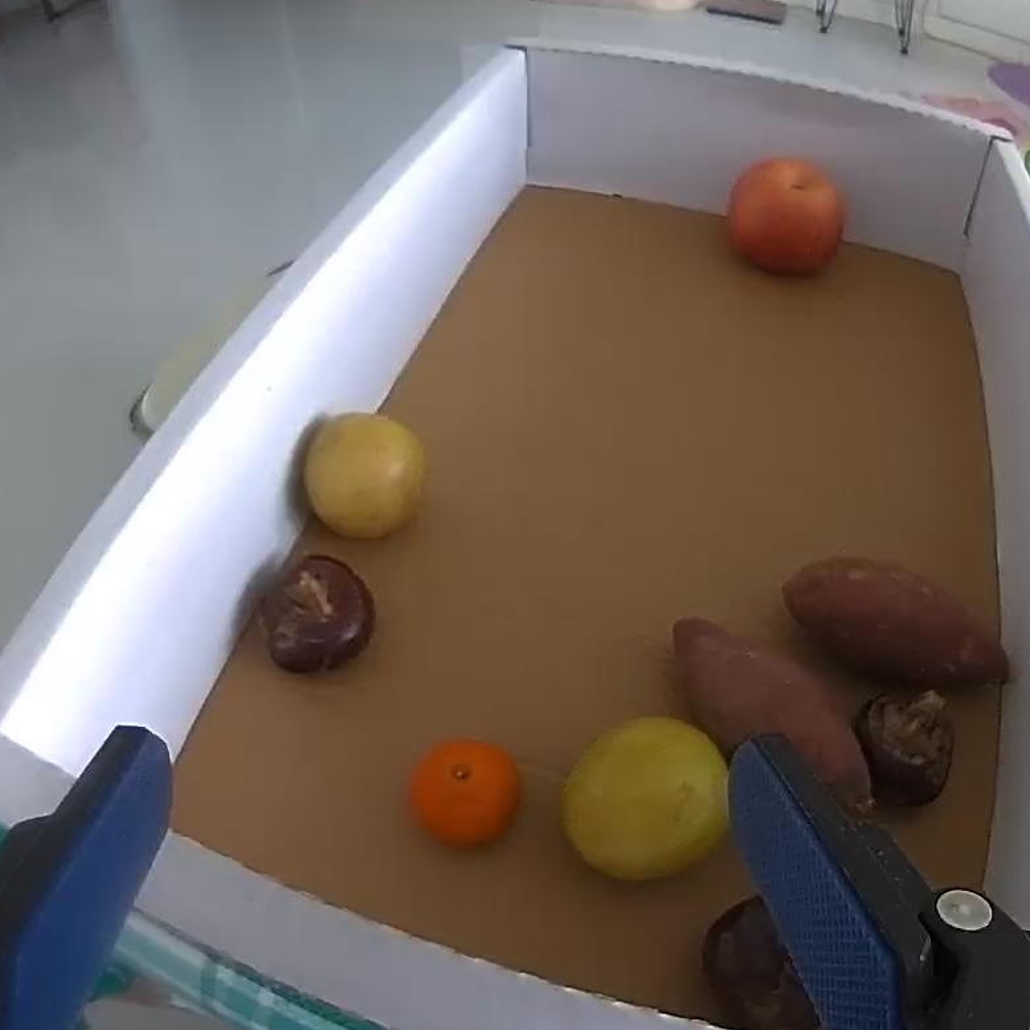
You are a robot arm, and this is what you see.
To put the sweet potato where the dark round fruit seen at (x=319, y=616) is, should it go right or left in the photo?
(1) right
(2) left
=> 2
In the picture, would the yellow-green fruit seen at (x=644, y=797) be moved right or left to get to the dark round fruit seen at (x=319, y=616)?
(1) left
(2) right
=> 1
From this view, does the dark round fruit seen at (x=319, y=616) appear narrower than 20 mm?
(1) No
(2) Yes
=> 1
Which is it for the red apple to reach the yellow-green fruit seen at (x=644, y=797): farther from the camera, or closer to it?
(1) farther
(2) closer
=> 2
